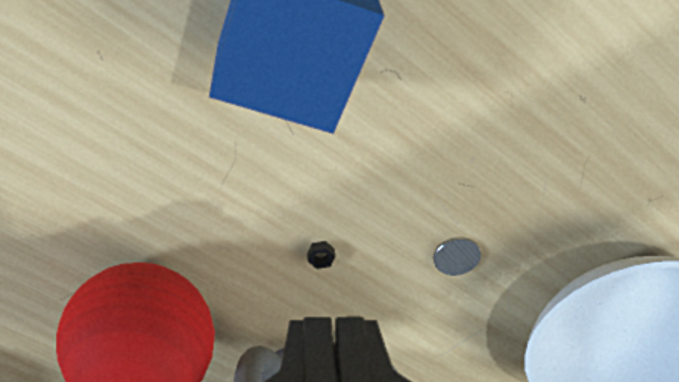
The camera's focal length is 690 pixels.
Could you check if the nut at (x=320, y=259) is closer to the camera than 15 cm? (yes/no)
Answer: no
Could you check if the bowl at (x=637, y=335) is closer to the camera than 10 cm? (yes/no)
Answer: no
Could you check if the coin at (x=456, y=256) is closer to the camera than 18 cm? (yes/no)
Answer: no
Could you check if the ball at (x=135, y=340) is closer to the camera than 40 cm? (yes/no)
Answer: yes
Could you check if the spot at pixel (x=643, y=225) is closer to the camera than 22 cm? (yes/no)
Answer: no
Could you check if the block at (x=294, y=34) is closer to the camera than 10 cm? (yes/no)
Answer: no
